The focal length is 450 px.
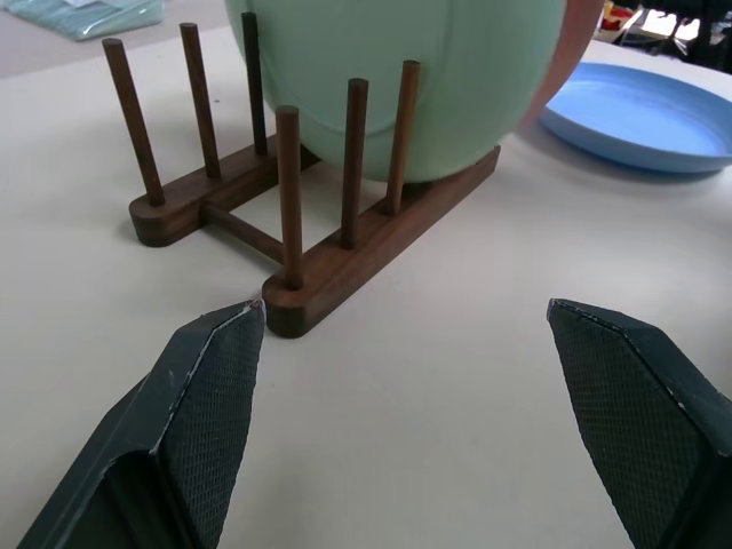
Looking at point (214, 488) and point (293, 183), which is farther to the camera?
point (293, 183)

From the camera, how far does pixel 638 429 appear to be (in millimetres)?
71

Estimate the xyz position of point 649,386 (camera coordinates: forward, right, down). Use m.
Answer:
(0.068, 0.043, 0.017)

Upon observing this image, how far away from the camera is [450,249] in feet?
0.875

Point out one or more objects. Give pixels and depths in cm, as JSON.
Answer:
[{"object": "rack", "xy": [344, 245], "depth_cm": 22.7}]

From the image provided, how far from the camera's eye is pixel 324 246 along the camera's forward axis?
0.752ft

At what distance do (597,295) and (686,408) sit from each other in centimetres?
20.1

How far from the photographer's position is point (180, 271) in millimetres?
233

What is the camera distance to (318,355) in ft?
0.659

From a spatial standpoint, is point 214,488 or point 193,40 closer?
point 214,488

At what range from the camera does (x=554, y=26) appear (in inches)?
7.60

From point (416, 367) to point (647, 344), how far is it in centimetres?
13.0

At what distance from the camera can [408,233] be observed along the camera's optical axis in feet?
0.846

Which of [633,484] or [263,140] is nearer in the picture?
[633,484]

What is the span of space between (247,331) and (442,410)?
0.367ft

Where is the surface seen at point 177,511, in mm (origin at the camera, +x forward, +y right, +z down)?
(61, -26, 32)

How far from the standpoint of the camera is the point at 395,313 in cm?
22.4

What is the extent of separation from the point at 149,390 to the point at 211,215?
0.665ft
